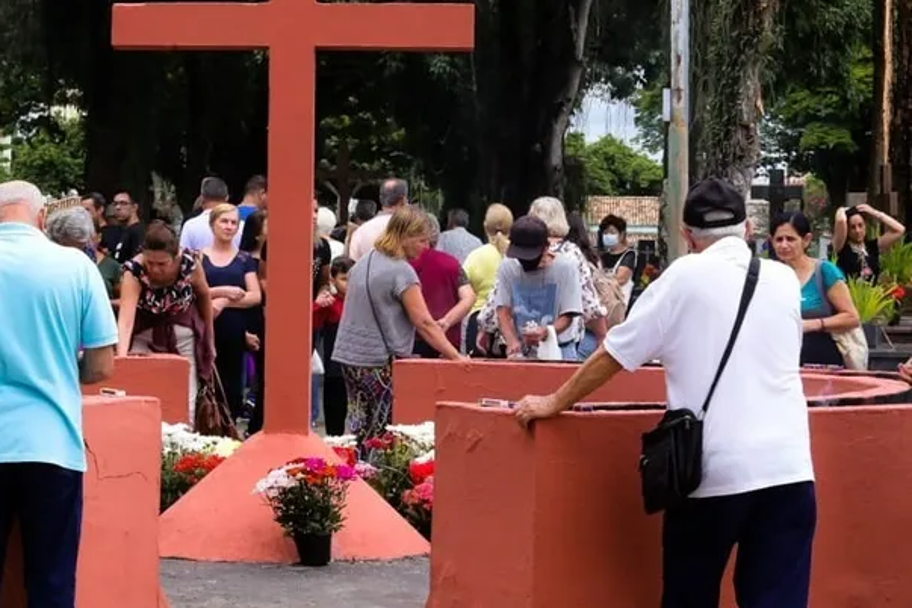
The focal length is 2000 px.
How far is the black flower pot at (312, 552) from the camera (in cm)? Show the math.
Endpoints: (292, 537), (332, 537)
Actual span ≈ 18.3 cm
Apparent span = 332 - 292 = 40 px
Depth = focal length * actual span / apparent span = 2000 * 18.3 / 40 = 915.0 cm
